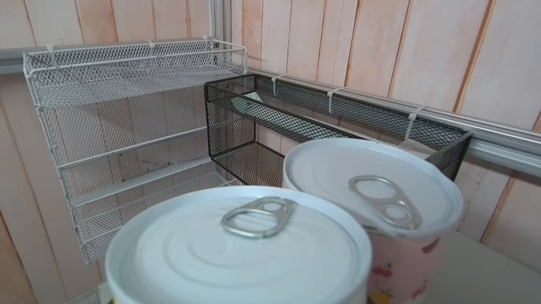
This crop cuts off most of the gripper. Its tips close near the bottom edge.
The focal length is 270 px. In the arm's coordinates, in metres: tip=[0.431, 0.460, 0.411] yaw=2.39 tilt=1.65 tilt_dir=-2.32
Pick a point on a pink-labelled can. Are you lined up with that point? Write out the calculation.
Pink-labelled can: at (373, 184)
Going straight down, the gripper lands at: (232, 297)
Offset right in the picture ≈ 0.063 m
Offset up in the picture ≈ 0.033 m
Picture right, in the arm's axes = (cos(yaw), sin(yaw)) = (cos(2.39), sin(2.39)) = (-0.731, 0.683)
Picture up, in the arm's axes = (-sin(yaw), cos(yaw)) = (-0.683, -0.731)
Move = offset right × picture right + offset up × picture up = 0.063 × (-0.731, 0.683) + 0.033 × (-0.683, -0.731) = (-0.069, 0.019) m
Goal = tip + move = (0.431, 0.460) + (-0.069, 0.019) = (0.362, 0.479) m
Length of the move = √((-0.069)² + 0.019²) = 0.072 m
Lined up (within 0.02 m)? 0.072 ≥ 0.02, so no
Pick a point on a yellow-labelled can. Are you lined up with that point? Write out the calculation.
Yellow-labelled can: at (240, 284)
Going straight down, the gripper lands at: (232, 297)
Offset right in the picture ≈ 0.003 m
Offset up in the picture ≈ -0.019 m (measured parallel to the ground, though from here the point appears above the landing spot)
Picture right, in the arm's axes = (cos(yaw), sin(yaw)) = (cos(2.39), sin(2.39)) = (-0.731, 0.683)
Picture up, in the arm's axes = (-sin(yaw), cos(yaw)) = (-0.683, -0.731)
Move = offset right × picture right + offset up × picture up = 0.003 × (-0.731, 0.683) + (-0.019) × (-0.683, -0.731) = (0.011, 0.016) m
Goal = tip + move = (0.431, 0.460) + (0.011, 0.016) = (0.442, 0.476) m
Length of the move = √(0.011² + 0.016²) = 0.019 m
Lined up (within 0.02 m)? 0.019 < 0.02, so yes
